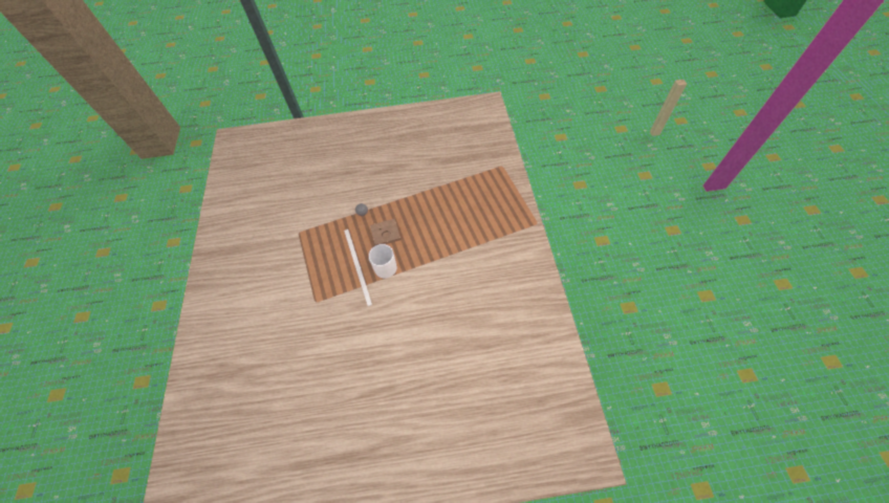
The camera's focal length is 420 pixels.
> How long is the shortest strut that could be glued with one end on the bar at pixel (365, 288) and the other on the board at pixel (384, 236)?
5.5 centimeters.
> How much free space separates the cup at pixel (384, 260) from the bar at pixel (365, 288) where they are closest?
3.3 centimeters.
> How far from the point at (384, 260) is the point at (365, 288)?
9.3 centimeters.
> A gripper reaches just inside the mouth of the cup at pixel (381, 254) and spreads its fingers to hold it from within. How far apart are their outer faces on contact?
5.8 centimeters.
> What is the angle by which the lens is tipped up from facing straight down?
31 deg.
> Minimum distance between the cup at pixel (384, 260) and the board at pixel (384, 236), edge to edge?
4.3 centimeters.
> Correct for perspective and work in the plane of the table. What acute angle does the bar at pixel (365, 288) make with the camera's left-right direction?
69 deg.
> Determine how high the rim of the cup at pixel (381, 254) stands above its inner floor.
6.7 centimeters.
